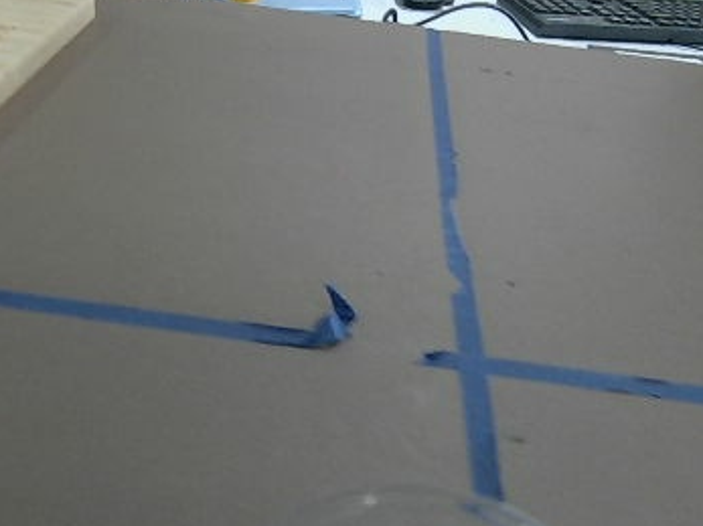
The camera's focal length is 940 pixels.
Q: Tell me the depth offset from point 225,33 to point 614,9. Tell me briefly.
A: The extra depth of point 614,9 over point 225,33 is 51.5 cm.
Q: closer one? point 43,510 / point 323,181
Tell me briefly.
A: Between point 43,510 and point 323,181, the one that comes first in depth is point 43,510.
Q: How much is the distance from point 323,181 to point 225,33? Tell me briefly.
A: The vector from point 323,181 to point 225,33 has a length of 21.3 cm.
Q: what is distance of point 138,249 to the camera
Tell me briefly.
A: Point 138,249 has a depth from the camera of 38.2 cm.
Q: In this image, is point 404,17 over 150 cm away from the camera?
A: No.
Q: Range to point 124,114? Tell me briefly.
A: From the viewpoint of this photo, point 124,114 is 48.9 cm away.
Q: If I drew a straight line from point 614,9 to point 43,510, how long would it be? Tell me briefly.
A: Straight-line distance, point 614,9 to point 43,510: 103.4 cm.
